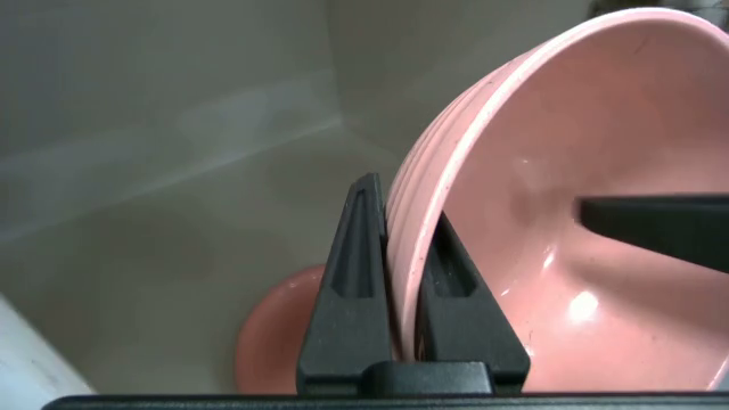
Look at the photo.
[INFO] the small red dish located at (275,329) distance to camera (centimeters): 33.5
[INFO] pixel of the pink bowl: (638,125)
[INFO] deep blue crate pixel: Can't see any deep blue crate
